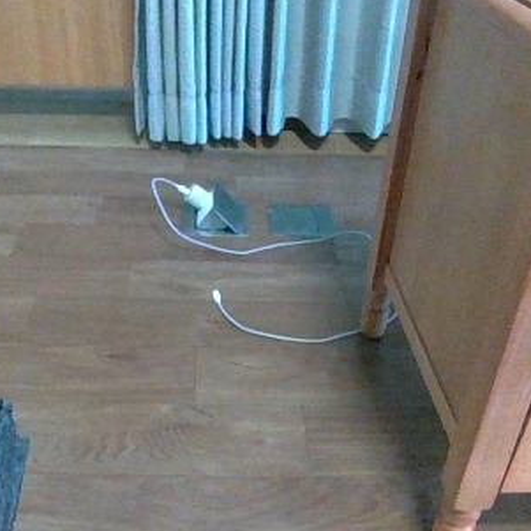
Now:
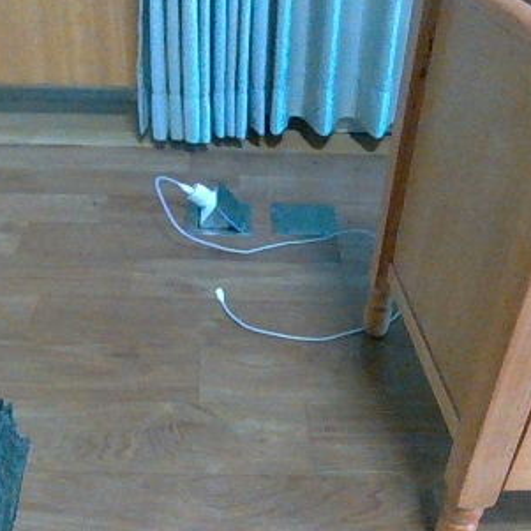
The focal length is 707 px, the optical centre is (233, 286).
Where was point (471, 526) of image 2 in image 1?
[469, 528]
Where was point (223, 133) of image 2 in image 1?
[219, 134]
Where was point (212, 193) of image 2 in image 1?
[209, 194]
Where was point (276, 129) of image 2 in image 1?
[272, 130]
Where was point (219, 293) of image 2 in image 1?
[216, 295]
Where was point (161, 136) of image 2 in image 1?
[157, 137]
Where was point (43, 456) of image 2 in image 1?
[39, 458]
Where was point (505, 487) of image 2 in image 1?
[502, 489]
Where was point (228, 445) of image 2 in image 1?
[225, 447]
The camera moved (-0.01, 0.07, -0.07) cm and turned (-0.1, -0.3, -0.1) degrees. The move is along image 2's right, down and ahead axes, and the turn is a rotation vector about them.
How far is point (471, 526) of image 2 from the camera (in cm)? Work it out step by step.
In image 1: (469, 528)
Lens distortion: small
Without the rotation = (469, 528) rotated by (0.1, 0.3, 0.1) degrees = (473, 527)
Disparity in x = 473 - 471 = 2 px, too small to triangulate
Estimated depth ≈ 65.6 cm
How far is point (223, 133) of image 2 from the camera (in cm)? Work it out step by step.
In image 1: (219, 134)
Lens distortion: small
Without the rotation = (219, 134) rotated by (0.1, 0.3, 0.1) degrees = (223, 133)
Disparity in x = 223 - 223 = 0 px, too small to triangulate
Estimated depth ≈ 147.2 cm
